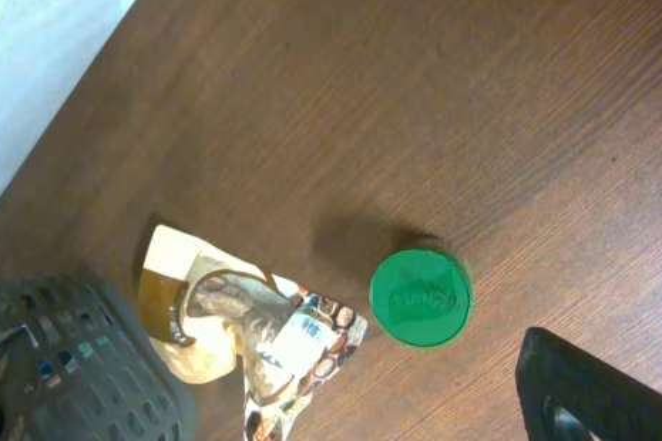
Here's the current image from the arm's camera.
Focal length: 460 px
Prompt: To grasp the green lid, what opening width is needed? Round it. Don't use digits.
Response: Six centimetres.

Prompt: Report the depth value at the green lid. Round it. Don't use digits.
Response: Thirty-one centimetres.

